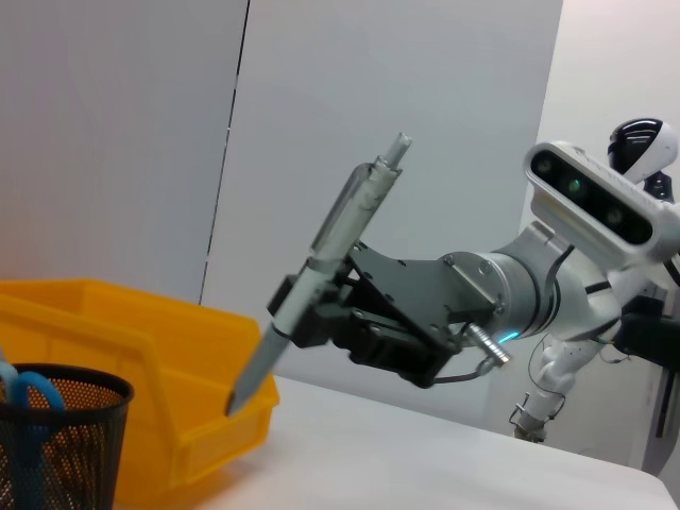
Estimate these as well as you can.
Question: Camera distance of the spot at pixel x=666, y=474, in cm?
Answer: Looks like 191.0 cm.

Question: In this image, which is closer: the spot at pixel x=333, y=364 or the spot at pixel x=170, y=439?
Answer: The nearer one is the spot at pixel x=170, y=439.

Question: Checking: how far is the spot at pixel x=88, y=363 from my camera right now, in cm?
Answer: It's roughly 44.6 cm from the lens.

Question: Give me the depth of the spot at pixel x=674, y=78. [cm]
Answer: I'd estimate 235.1 cm.

